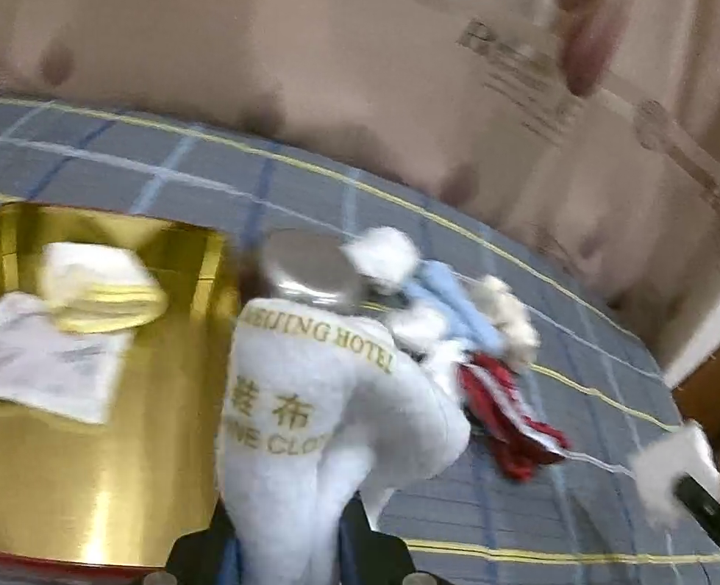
Report the depth value at the spot at (521,207).
a) 1050 millimeters
b) 645 millimeters
c) 397 millimeters
d) 1710 millimeters
Answer:
b
what is distance between the spot at (118,183) and the spot at (521,207)
a) 786 millimeters
b) 1673 millimeters
c) 1147 millimeters
d) 539 millimeters
Answer:
d
the depth at the spot at (354,76)?
a) 511 millimeters
b) 242 millimeters
Answer:
a
How far apart, point to point, are the spot at (322,297) and the spot at (54,133)?
a) 247 millimeters
b) 162 millimeters
c) 376 millimeters
Answer:
c
